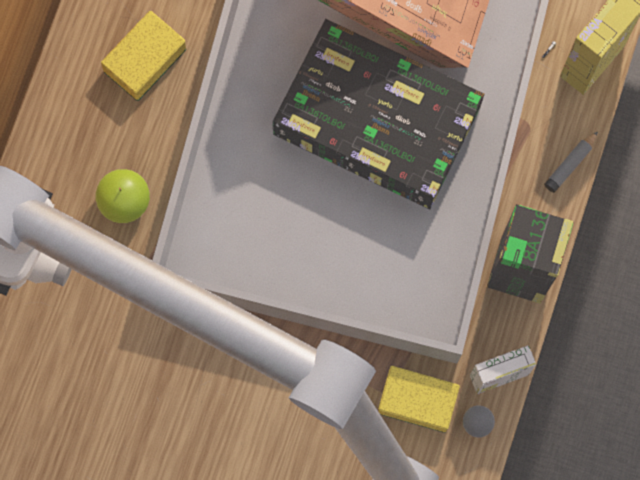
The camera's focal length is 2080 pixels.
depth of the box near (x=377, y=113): 2.63m
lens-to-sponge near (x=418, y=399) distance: 2.58m
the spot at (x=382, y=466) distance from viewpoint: 2.27m
